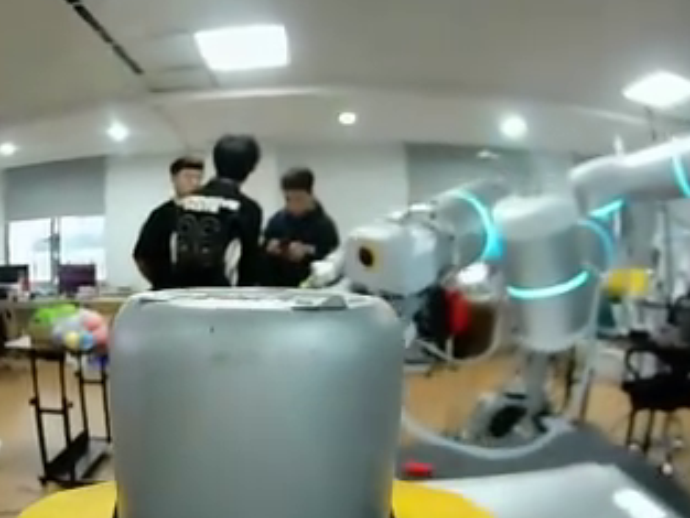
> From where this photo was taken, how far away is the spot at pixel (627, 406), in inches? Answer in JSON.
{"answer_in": 113.8}
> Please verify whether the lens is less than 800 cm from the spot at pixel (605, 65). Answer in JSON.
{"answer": true}
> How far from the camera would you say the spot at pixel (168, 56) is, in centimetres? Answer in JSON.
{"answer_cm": 302.4}
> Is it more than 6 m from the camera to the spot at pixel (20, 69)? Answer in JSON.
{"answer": false}
